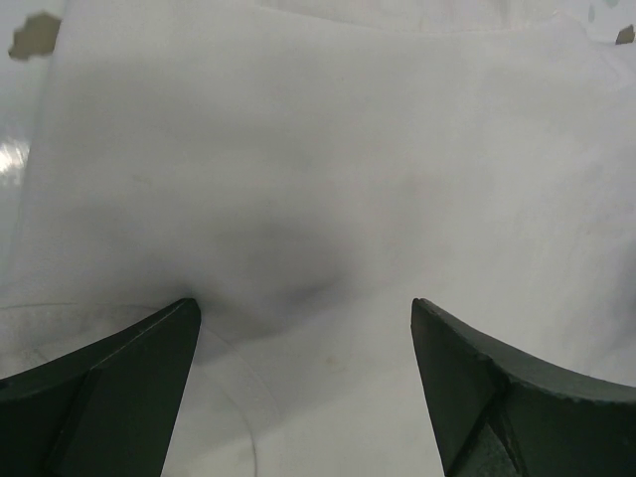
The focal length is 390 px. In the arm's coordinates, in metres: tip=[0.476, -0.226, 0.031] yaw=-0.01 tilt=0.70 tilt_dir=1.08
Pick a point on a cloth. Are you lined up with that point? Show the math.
Cloth: pixel (301, 173)
Where the gripper would land if lowered vertically: (288, 289)
Error right in the image ≈ 0.006 m
Error up in the image ≈ 0.049 m
Image right, in the arm's axes = (cos(yaw), sin(yaw)) = (cos(-0.01), sin(-0.01)) = (1.000, -0.010)
Image up, in the arm's axes = (-sin(yaw), cos(yaw)) = (0.010, 1.000)
Move = error right * image right + error up * image up = 0.006 * (1.000, -0.010) + 0.049 * (0.010, 1.000) = (0.006, 0.049) m
Goal = tip + move = (0.476, -0.226) + (0.006, 0.049) = (0.482, -0.177) m
Distance to move = sqrt(0.006^2 + 0.049^2) = 0.049 m
Lined up (within 0.02 m)? 0.049 >= 0.02, so no
